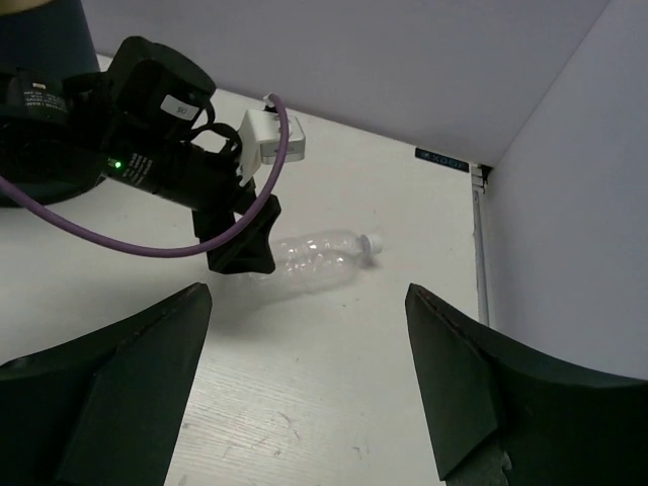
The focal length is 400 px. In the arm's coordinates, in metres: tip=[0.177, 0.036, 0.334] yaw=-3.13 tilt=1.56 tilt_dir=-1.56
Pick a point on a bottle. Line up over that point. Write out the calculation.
Bottle: pixel (318, 262)
Where the gripper would land: (262, 462)
Offset right in the image ≈ 0.052 m
Offset up in the image ≈ 0.257 m
Image right, in the arm's axes = (cos(yaw), sin(yaw)) = (cos(-3.13), sin(-3.13)) = (-1.000, -0.012)
Image up, in the arm's axes = (-sin(yaw), cos(yaw)) = (0.012, -1.000)
Move = offset right × image right + offset up × image up = 0.052 × (-1.000, -0.012) + 0.257 × (0.012, -1.000) = (-0.049, -0.258) m
New position = tip + move = (0.177, 0.036) + (-0.049, -0.258) = (0.128, -0.222) m
Distance to move = √((-0.049)² + (-0.258)²) = 0.263 m
Lined up already (within 0.02 m)? 0.263 ≥ 0.02, so no
